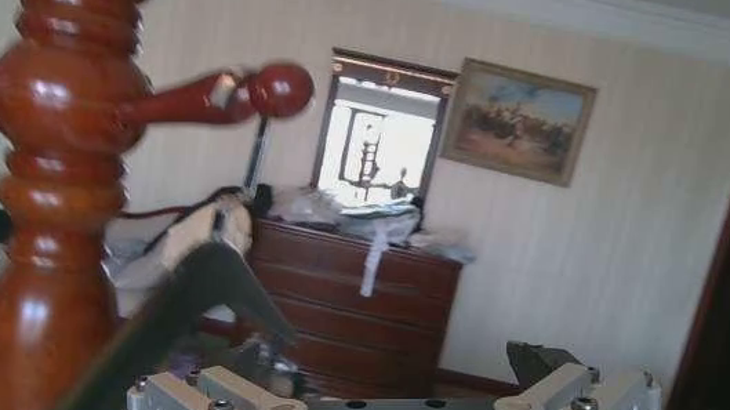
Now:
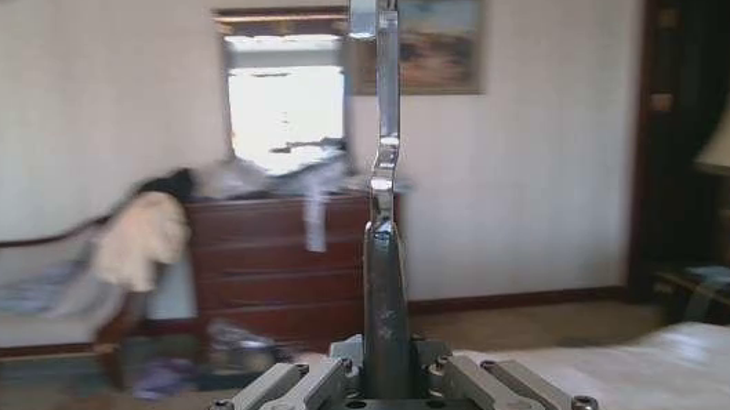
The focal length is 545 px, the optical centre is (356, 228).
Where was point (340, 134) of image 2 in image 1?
[416, 186]
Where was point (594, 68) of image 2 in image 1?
[687, 191]
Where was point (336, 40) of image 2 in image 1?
[437, 101]
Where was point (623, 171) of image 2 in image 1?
[693, 301]
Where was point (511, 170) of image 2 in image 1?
[576, 269]
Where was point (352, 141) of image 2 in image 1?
[427, 200]
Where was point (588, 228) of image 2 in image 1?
[642, 348]
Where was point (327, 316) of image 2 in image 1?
[358, 361]
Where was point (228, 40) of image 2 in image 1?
[340, 79]
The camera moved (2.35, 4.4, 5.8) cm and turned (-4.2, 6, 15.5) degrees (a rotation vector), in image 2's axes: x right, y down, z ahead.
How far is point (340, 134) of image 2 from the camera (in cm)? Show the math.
Match in image 1: (416, 186)
Lens distortion: small
Without the rotation = (416, 186) rotated by (4.2, -6, -15.5) degrees = (341, 139)
Shift in y = 139 - 134 = 5 px, too small to triangulate
Depth by eye ≈ 326.0 cm
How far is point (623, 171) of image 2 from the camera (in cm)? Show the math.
Match in image 1: (693, 301)
Lens distortion: small
Without the rotation = (693, 301) rotated by (4.2, -6, -15.5) degrees = (620, 178)
Shift in y = 178 - 171 = 7 px, too small to triangulate
Depth by eye ≈ 355.7 cm
